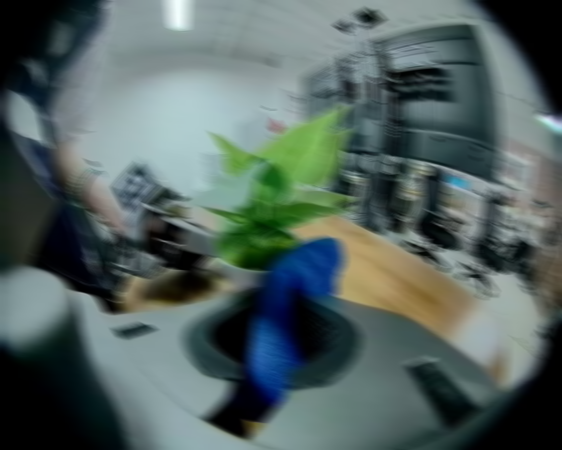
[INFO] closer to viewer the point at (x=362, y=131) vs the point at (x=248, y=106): point at (x=362, y=131)
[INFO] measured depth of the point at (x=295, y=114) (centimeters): 173
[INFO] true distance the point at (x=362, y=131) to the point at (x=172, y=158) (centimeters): 207
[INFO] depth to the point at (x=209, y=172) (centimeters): 96
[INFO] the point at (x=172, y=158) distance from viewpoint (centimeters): 137
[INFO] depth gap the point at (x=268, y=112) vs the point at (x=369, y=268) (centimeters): 105
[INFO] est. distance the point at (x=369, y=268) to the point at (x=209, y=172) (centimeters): 117
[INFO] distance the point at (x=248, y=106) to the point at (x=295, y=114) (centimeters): 74
